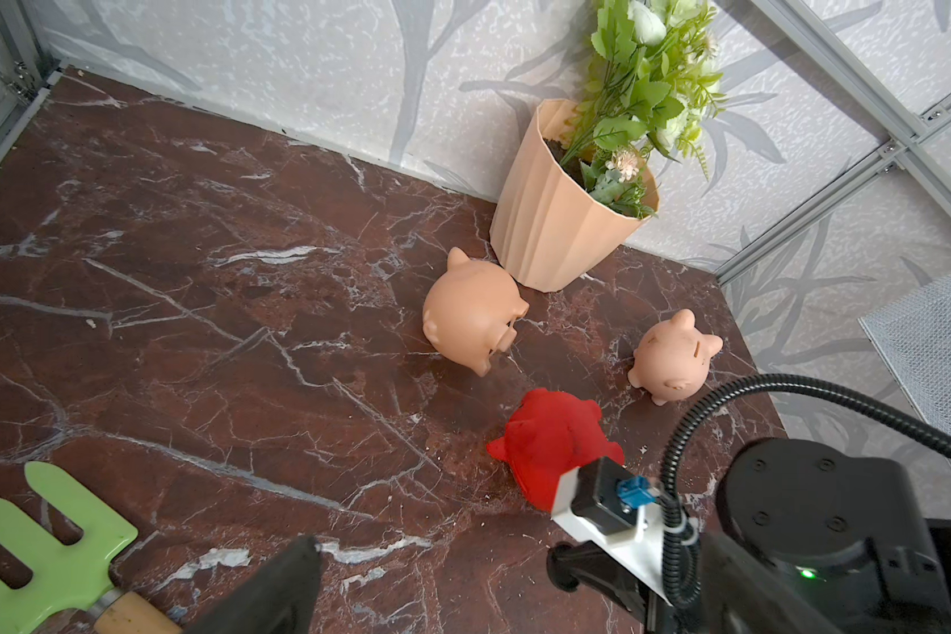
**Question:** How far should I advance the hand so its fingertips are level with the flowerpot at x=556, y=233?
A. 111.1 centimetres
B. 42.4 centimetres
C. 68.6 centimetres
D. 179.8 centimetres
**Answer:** B.

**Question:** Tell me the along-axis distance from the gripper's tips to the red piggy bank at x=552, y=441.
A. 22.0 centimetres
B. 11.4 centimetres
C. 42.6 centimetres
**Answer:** A.

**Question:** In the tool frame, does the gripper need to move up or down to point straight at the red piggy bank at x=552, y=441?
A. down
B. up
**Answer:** A.

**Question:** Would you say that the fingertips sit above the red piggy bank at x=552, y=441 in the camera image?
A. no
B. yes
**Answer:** A.

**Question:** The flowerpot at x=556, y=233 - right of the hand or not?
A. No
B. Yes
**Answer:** B.

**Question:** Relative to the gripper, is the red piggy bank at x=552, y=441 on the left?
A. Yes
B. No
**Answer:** B.

